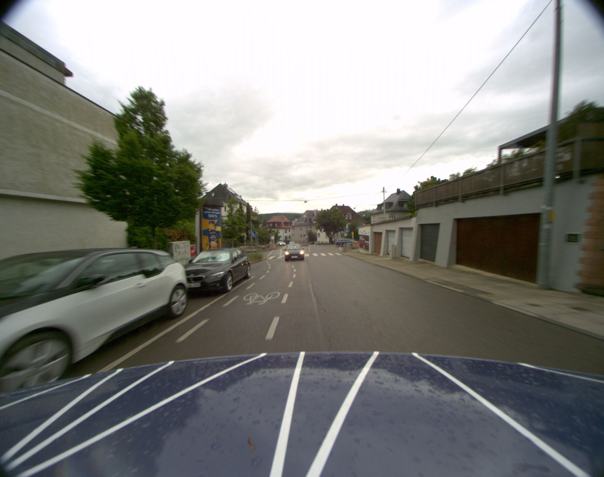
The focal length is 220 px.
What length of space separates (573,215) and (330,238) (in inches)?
2586

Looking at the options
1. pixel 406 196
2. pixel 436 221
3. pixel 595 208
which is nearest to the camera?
pixel 595 208

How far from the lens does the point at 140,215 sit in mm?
7797

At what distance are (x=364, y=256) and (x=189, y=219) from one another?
18.0 meters

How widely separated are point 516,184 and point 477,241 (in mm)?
2913

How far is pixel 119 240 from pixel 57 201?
3092 millimetres

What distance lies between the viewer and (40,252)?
7.51m

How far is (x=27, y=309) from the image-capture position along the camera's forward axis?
233cm

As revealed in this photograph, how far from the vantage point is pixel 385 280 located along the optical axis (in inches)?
355

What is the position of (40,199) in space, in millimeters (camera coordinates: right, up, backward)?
(-8740, 1302, -7408)

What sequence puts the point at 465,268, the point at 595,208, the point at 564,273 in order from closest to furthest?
the point at 595,208 < the point at 564,273 < the point at 465,268

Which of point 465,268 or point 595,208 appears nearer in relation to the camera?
point 595,208

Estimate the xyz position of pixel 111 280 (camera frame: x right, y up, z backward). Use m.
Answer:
(-3.34, -0.75, -3.84)

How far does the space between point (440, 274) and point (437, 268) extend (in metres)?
1.75

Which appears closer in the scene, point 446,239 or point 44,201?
point 44,201

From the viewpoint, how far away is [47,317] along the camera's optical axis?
248 cm

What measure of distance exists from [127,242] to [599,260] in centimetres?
1698

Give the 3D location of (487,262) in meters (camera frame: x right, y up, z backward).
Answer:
(7.53, -0.99, -8.79)

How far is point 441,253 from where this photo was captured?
1125 centimetres

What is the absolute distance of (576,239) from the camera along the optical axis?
5595 millimetres

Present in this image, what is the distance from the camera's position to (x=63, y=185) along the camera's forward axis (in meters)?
8.09

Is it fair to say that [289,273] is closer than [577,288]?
No

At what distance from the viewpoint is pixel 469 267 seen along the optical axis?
9.75m
